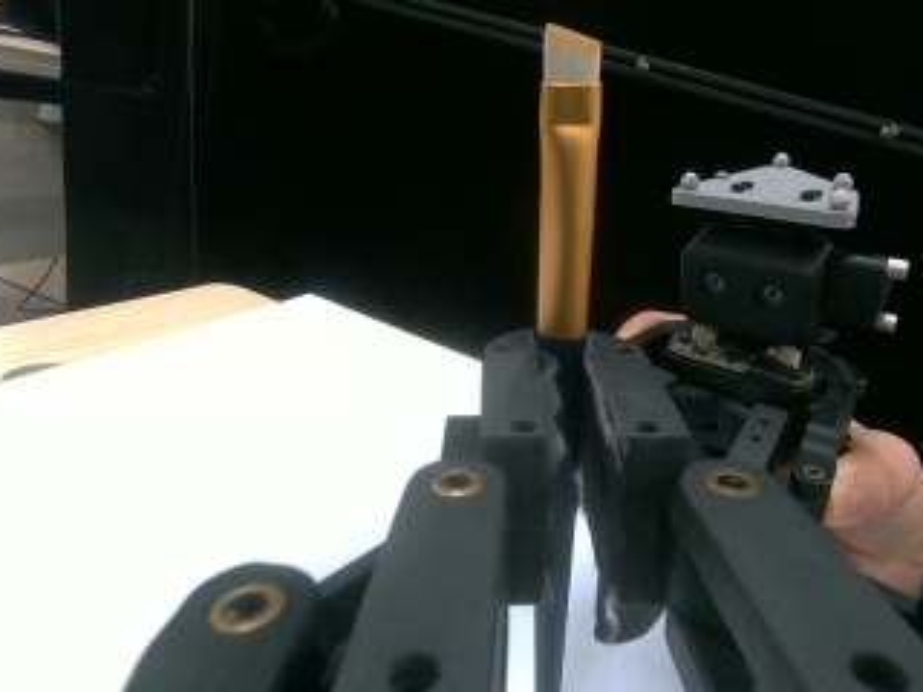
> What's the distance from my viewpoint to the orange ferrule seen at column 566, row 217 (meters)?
Looks like 0.094 m.
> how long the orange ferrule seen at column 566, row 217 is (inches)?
1.5 in.
